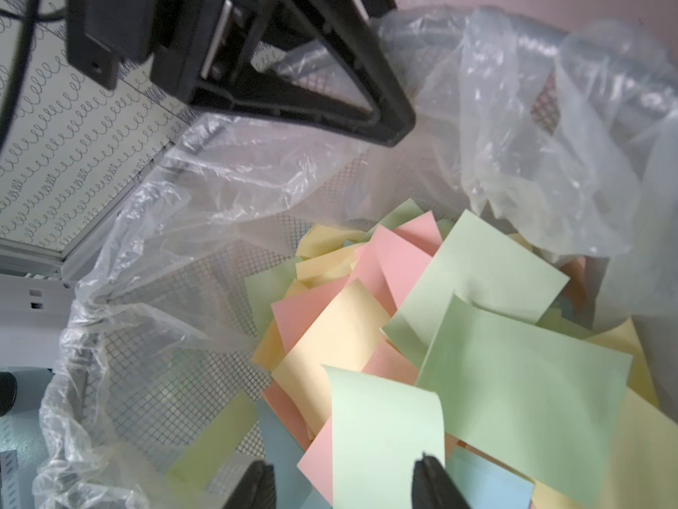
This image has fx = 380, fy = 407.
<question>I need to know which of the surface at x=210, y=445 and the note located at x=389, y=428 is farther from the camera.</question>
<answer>The surface at x=210, y=445</answer>
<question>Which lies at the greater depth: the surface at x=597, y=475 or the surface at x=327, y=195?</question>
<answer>The surface at x=327, y=195</answer>
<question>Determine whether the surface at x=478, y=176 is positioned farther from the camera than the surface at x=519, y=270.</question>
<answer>No</answer>
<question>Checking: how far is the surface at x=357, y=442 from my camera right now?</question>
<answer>157 mm</answer>
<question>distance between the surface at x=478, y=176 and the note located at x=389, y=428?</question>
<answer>96 mm</answer>
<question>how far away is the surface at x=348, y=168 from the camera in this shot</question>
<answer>170 mm</answer>
